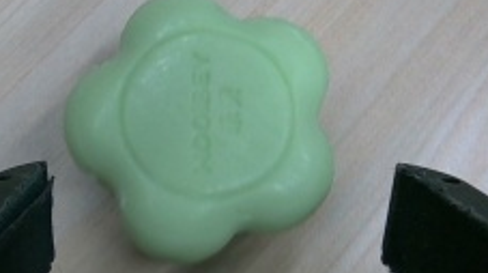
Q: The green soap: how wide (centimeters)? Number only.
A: 5.8
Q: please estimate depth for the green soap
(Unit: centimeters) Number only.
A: 10.2
